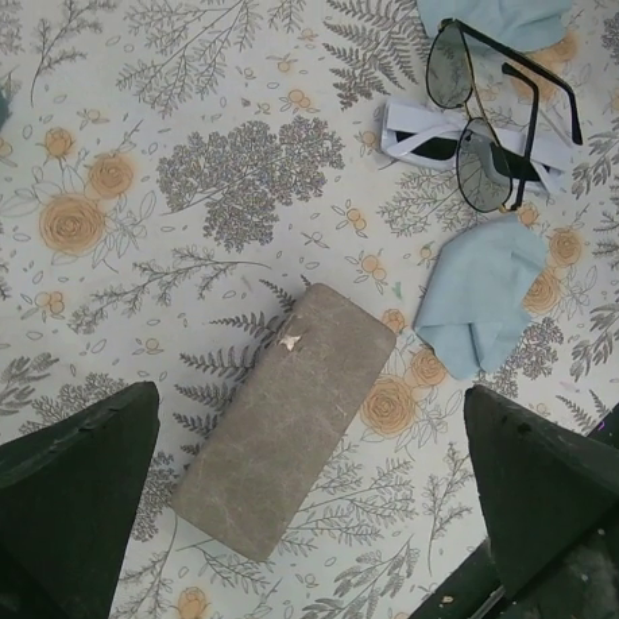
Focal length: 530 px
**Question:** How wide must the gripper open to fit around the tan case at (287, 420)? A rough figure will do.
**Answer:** 0.07 meters

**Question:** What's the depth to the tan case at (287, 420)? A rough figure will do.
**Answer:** 0.31 meters

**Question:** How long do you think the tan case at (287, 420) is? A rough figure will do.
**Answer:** 0.16 meters

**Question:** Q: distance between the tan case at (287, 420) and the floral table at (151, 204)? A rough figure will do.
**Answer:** 0.17 meters

